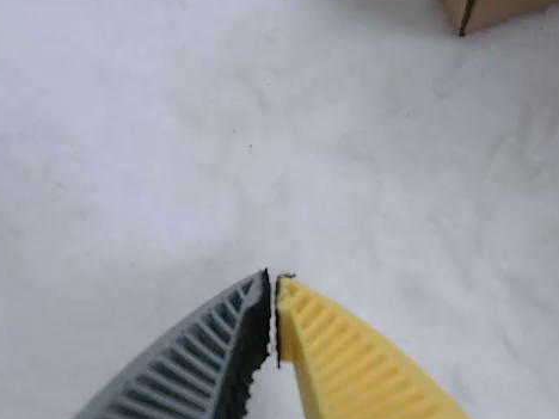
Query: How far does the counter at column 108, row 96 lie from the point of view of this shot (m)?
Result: 0.170
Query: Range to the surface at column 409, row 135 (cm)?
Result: 14.9
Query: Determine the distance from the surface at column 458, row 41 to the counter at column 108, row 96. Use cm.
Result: 10.6
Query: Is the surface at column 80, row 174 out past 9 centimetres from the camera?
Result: yes
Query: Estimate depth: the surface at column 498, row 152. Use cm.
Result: 14.3
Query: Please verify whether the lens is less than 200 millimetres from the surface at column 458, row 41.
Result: yes
